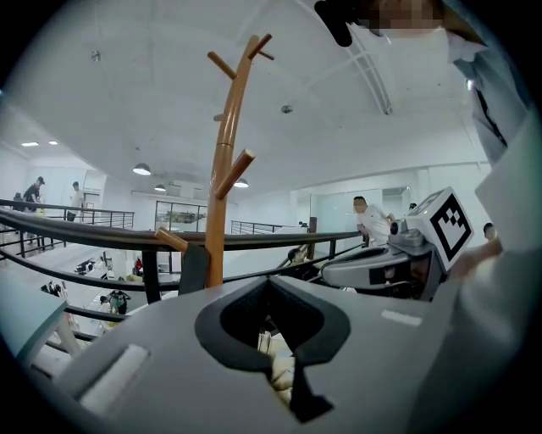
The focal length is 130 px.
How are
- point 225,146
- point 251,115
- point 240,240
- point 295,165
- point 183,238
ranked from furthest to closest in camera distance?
point 295,165
point 251,115
point 240,240
point 183,238
point 225,146

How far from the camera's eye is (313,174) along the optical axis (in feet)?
10.559

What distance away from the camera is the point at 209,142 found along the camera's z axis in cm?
347.0

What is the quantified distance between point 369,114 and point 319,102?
1216mm

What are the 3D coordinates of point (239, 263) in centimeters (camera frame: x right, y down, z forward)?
(-55.9, 91.7, 227.2)

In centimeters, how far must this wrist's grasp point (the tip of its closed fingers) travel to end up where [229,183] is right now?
14.3

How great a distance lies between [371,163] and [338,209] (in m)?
2.497

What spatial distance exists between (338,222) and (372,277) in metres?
4.869

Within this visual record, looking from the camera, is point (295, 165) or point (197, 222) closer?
point (295, 165)

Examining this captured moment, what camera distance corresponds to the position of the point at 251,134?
3.263 metres

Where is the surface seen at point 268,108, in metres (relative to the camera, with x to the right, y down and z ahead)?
(-0.025, -2.387, 2.414)

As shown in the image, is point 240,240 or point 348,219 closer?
point 240,240

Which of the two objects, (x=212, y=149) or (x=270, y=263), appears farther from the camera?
(x=212, y=149)

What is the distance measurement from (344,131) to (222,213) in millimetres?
3620

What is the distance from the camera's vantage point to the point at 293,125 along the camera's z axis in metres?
2.902

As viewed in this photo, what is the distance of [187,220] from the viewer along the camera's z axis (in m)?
6.137

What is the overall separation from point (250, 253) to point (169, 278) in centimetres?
659.5

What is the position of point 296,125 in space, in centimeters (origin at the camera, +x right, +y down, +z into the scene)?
(71.5, -228.7, 288.4)

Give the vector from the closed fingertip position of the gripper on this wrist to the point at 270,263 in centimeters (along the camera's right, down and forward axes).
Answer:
(2.2, 99.9, 253.1)

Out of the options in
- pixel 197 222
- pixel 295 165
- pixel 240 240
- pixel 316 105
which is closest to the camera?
pixel 240 240

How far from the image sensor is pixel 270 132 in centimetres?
319.9

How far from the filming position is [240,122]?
2819 millimetres

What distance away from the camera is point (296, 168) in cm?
365.4

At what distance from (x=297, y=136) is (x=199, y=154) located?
335.1 centimetres

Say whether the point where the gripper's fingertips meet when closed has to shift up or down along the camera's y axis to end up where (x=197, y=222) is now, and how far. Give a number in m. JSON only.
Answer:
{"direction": "down", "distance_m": 0.404}

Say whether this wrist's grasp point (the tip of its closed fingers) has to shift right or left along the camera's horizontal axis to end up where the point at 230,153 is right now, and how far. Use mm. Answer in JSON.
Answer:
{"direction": "left", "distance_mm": 78}

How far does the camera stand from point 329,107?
2.166 m
